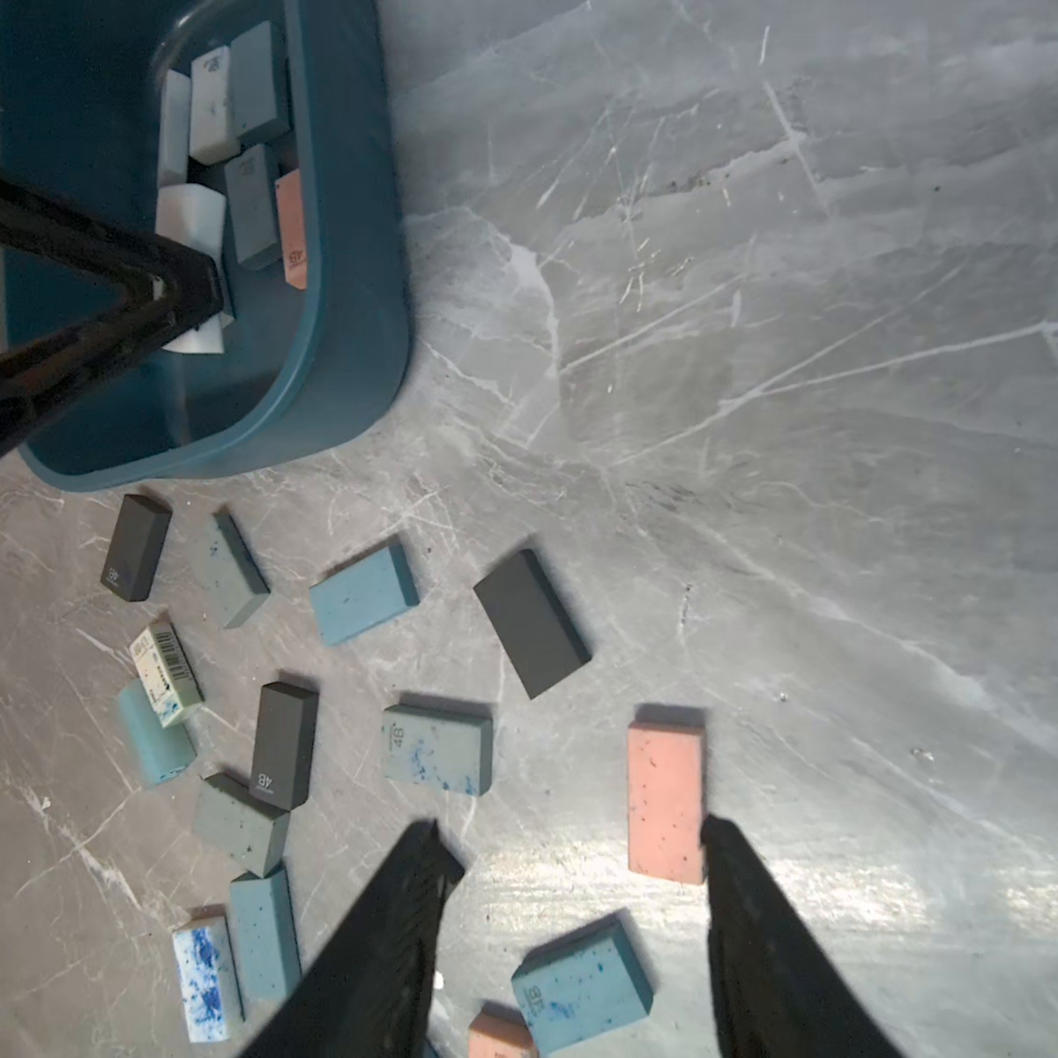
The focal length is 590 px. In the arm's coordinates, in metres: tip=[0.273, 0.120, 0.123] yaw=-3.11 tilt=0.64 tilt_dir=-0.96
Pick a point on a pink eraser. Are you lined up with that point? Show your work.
Pink eraser: pixel (667, 796)
Spot straight below the gripper: (700, 699)
Error right in the image ≈ -0.009 m
Error up in the image ≈ -0.028 m
Image right, in the arm's axes = (cos(yaw), sin(yaw)) = (cos(-3.11), sin(-3.11)) = (-1.000, -0.032)
Image up, in the arm's axes = (-sin(yaw), cos(yaw)) = (0.032, -1.000)
Move = error right × image right + error up × image up = -0.009 × (-1.000, -0.032) + (-0.028) × (0.032, -1.000) = (0.008, 0.028) m
New position = tip + move = (0.273, 0.120) + (0.008, 0.028) = (0.281, 0.148) m
Distance to move = √(0.008² + 0.028²) = 0.029 m
Lined up (within 0.02 m)? 0.029 ≥ 0.02, so no
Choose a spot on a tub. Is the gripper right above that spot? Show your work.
Tub: pixel (350, 277)
Spot straight below the gripper: (700, 699)
Error right in the image ≈ -0.106 m
Error up in the image ≈ 0.130 m
Image right, in the arm's axes = (cos(yaw), sin(yaw)) = (cos(-3.11), sin(-3.11)) = (-1.000, -0.032)
Image up, in the arm's axes = (-sin(yaw), cos(yaw)) = (0.032, -1.000)
Move = error right × image right + error up × image up = -0.106 × (-1.000, -0.032) + 0.130 × (0.032, -1.000) = (0.110, -0.127) m
New position = tip + move = (0.273, 0.120) + (0.110, -0.127) = (0.383, -0.007) m
Distance to move = √(0.110² + (-0.127)²) = 0.168 m
Lined up (within 0.02 m)? 0.168 ≥ 0.02, so no
